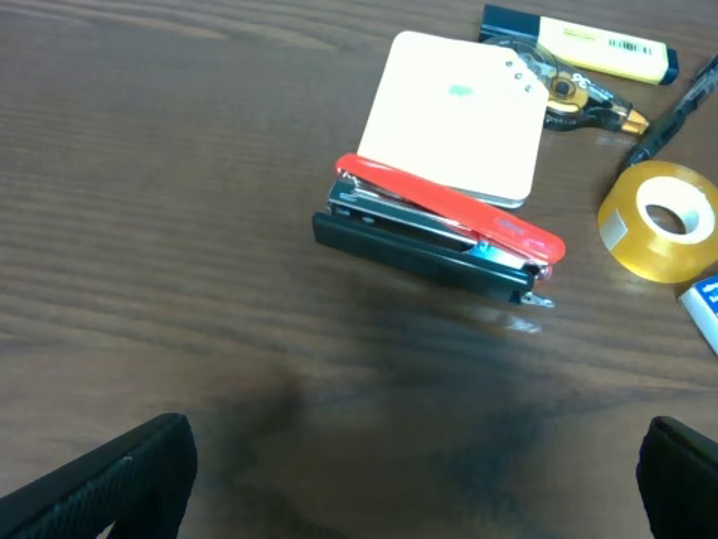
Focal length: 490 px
From what you can see, is the stapler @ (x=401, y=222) too wide to fit between fingers opened to 2 centimeters? -> yes
If the robot picked up the tape roll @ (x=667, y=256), which horizontal direction would it need to carry it to reach the stapler? -> left
